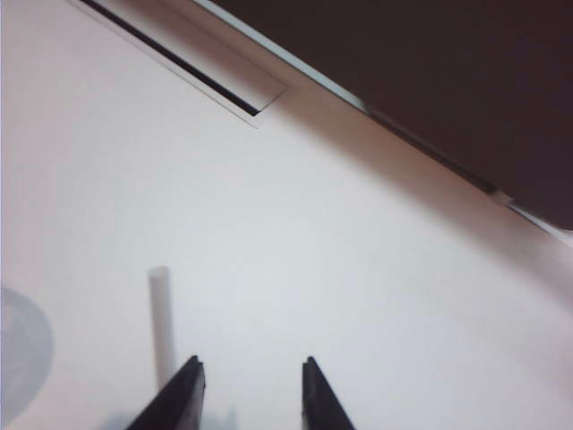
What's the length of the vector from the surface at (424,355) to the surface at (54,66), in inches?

approx. 19in

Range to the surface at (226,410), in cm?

approx. 29cm

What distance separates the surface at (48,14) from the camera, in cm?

approx. 48cm

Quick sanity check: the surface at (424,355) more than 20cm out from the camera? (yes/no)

yes

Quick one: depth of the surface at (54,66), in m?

approx. 0.44m

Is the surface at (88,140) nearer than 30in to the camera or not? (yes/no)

yes

